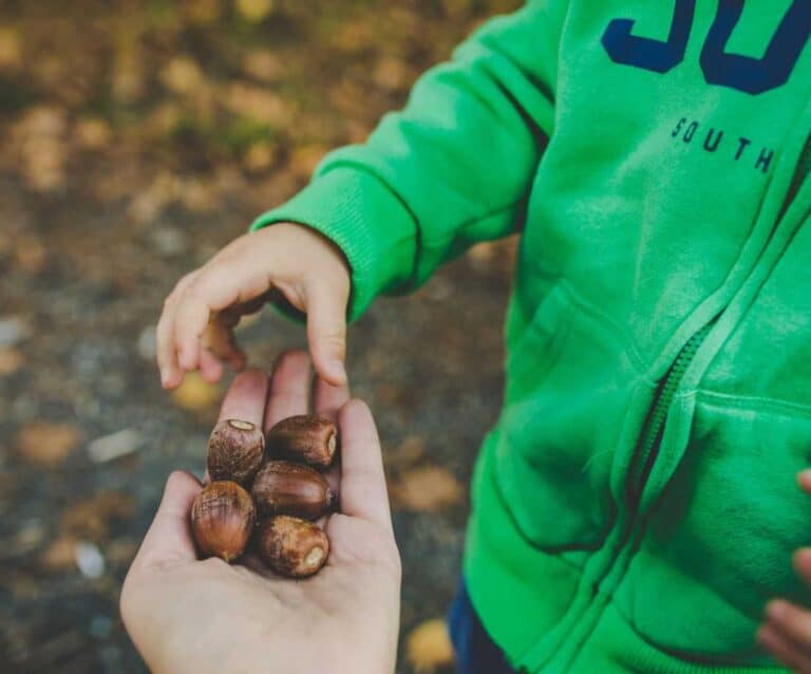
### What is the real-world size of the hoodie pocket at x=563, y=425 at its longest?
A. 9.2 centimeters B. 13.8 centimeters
B.

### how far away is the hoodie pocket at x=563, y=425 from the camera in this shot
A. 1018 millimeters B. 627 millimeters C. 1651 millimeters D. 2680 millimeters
B.

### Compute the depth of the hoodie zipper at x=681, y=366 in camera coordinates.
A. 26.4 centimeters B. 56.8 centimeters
B.

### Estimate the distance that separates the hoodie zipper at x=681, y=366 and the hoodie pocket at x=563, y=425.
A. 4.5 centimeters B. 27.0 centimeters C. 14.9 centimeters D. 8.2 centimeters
D.

